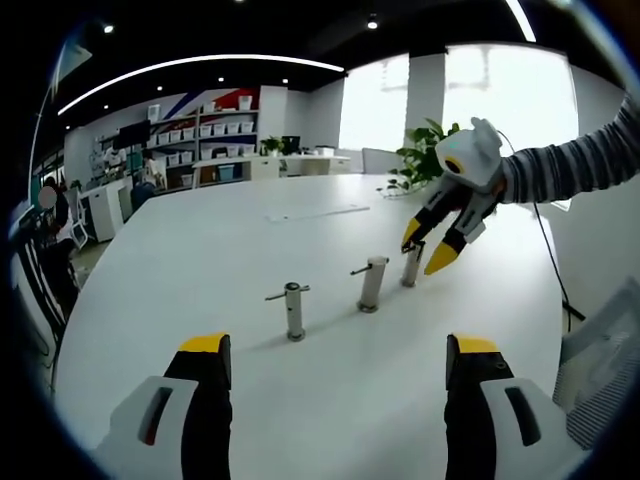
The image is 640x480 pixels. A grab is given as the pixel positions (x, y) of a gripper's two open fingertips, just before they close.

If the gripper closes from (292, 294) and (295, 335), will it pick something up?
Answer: Yes

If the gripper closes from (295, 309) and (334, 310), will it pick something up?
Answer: No

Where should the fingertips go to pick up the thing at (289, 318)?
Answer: [[278, 314], [317, 312]]

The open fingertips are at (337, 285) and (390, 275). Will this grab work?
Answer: Yes

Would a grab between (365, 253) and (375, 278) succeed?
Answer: No

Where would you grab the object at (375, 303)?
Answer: [[332, 282], [401, 288]]

